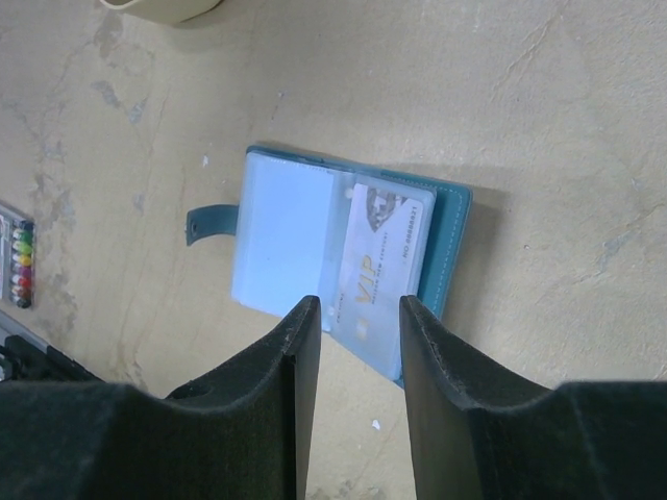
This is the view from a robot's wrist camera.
Along the approach axis only, how far from the fingertips to the blue card holder near column 278, row 234?
Answer:
9.9 cm
Should you shift left or right to be lined up with the blue card holder near column 278, row 234?
Answer:
Left
